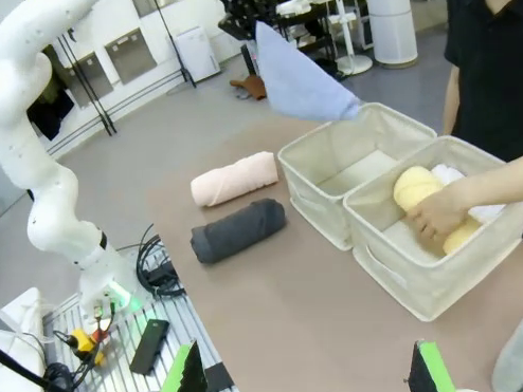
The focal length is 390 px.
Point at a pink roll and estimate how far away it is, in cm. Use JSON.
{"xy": [221, 185], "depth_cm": 90.9}
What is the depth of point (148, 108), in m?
3.824
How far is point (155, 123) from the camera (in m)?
3.507
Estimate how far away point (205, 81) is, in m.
3.884
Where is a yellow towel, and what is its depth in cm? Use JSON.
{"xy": [417, 183], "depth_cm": 66.2}
